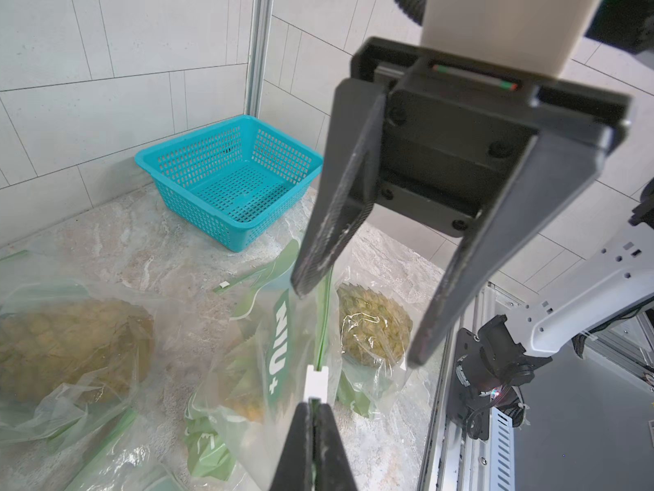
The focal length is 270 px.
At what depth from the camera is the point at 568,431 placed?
0.50 metres

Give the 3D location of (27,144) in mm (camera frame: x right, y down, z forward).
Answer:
(-443, -140, 394)

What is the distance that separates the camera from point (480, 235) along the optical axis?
0.09 metres

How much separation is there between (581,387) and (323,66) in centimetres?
87.6

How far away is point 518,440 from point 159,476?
540mm

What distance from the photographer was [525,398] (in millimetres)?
521

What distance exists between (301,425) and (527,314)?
44.7 centimetres

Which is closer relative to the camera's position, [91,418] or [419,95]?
[419,95]

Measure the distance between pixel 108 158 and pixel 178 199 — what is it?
0.519 feet

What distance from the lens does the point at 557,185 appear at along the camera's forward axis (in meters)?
0.09

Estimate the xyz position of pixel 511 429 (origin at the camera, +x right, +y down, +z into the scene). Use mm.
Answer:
(317, 296, 469)

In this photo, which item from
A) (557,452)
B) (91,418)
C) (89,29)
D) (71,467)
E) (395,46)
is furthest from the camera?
(557,452)

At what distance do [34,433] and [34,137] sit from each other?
395 millimetres

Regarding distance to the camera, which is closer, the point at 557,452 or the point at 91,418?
the point at 91,418

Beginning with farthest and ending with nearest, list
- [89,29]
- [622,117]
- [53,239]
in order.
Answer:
1. [53,239]
2. [89,29]
3. [622,117]

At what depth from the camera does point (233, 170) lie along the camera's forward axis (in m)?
0.71

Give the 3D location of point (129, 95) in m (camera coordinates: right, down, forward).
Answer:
(-0.356, -0.253, 0.491)

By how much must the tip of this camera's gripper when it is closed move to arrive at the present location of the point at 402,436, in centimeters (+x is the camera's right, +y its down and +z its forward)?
(11.8, 21.7, 31.5)

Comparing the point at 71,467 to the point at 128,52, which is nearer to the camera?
the point at 71,467

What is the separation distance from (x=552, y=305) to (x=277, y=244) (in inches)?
18.48

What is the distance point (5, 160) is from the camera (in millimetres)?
380

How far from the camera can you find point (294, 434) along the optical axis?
0.244 feet

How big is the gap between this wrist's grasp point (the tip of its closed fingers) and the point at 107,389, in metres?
0.28

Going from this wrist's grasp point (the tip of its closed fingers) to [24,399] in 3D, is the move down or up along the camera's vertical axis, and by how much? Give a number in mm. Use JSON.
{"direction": "down", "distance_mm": 77}

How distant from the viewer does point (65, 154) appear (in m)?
0.44

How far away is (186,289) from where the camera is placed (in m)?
0.45

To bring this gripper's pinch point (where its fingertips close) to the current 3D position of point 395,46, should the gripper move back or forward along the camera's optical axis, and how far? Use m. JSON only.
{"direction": "forward", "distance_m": 0.027}
